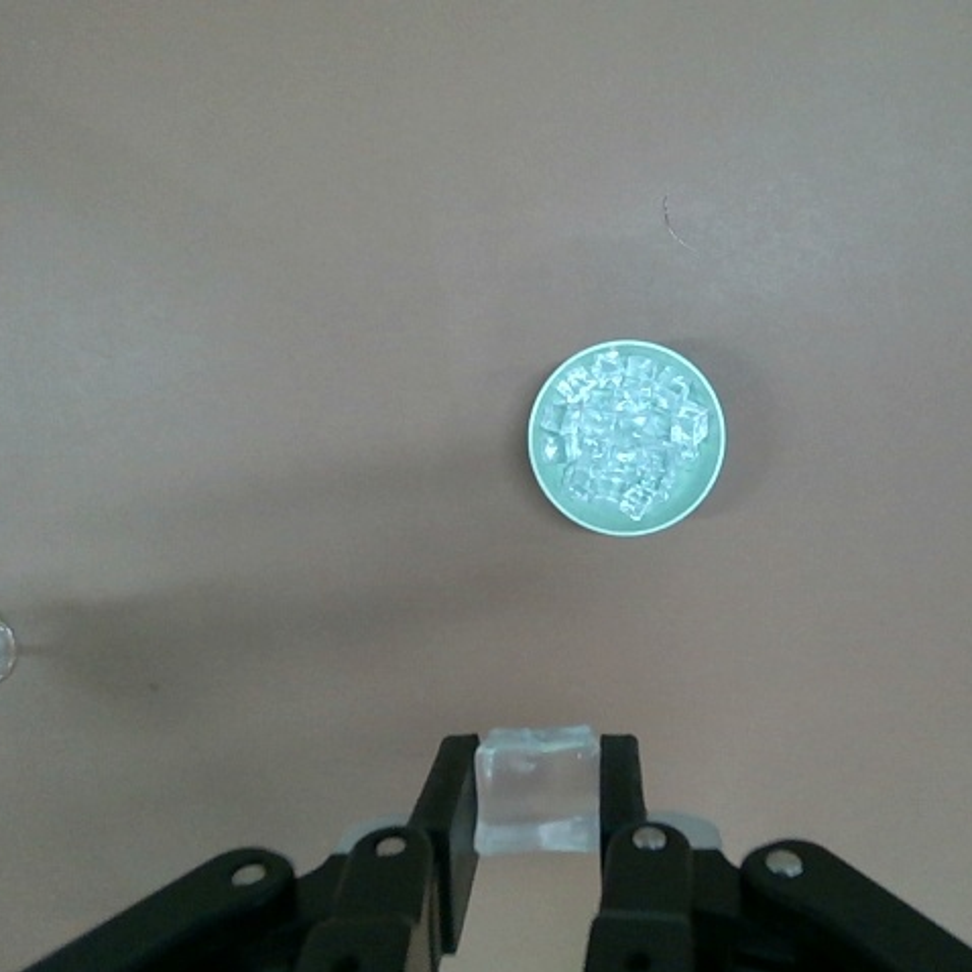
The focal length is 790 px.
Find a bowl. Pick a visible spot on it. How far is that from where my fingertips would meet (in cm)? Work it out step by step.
Where the fingertips would meet: pixel (538, 777), depth ≈ 16.4 cm
Bowl: pixel (548, 454), depth ≈ 55.4 cm
Ahead = object depth − fingertip depth = 55.4 − 16.4 = 39.0 cm
Right of the fingertips ≈ -1.9 cm
Down from the fingertips ≈ -8.6 cm
Distance = √(ahead² + right² + down²) = √(39.0² + (-1.9)² + (-8.6)²) = 40.0 cm
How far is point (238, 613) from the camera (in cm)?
62.6
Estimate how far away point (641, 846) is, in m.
0.12
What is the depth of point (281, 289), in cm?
57.5
